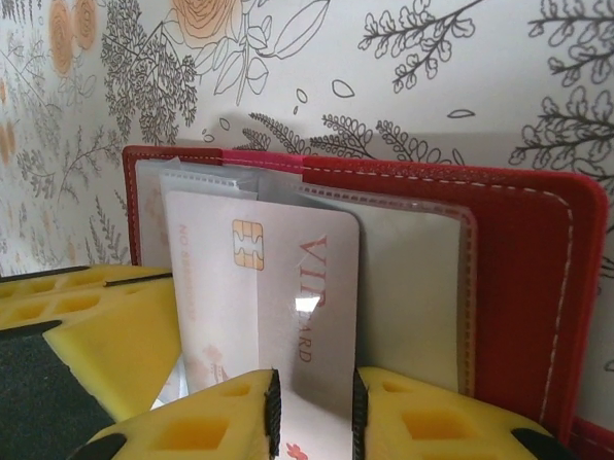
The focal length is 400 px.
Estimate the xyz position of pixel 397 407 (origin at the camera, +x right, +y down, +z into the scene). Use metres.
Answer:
(0.016, 0.031, 0.070)

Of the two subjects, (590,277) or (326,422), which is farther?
(326,422)

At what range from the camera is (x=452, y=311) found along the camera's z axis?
7.1 cm

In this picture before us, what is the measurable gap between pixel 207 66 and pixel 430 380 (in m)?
0.11

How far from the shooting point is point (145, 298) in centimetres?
11.1

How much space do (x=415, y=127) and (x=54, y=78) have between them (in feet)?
0.81

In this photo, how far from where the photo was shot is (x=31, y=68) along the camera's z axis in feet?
0.90

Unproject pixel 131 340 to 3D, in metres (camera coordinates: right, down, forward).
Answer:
(-0.046, 0.029, 0.105)

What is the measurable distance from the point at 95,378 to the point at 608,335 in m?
0.11

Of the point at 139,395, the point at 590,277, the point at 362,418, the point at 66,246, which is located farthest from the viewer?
the point at 66,246

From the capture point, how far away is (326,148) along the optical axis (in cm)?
9.8

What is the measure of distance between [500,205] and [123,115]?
167mm

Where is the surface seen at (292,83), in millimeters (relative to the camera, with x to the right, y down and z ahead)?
(-4, -37, 103)

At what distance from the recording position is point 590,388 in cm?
6.5

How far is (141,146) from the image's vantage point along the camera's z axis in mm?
158

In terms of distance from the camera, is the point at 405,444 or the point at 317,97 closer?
the point at 405,444

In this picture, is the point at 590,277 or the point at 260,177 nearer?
the point at 590,277

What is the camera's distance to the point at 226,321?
104 millimetres

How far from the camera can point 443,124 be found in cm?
7.6

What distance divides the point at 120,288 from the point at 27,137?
26.7 centimetres

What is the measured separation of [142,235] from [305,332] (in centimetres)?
8.3

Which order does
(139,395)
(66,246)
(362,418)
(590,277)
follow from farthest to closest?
(66,246) > (139,395) > (362,418) > (590,277)

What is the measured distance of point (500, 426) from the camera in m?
0.06
